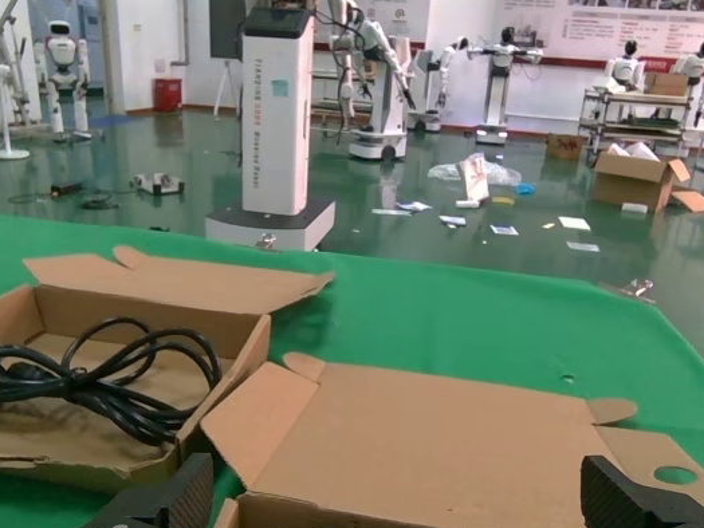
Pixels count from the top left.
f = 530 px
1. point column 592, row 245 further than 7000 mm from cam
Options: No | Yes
No
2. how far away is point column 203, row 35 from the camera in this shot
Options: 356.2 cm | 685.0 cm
685.0 cm
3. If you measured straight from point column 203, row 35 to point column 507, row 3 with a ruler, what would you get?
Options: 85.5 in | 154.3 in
154.3 in
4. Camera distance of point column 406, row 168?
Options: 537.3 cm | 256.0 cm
537.3 cm
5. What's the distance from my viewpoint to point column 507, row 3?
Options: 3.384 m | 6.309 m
6.309 m
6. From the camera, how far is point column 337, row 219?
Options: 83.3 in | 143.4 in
143.4 in
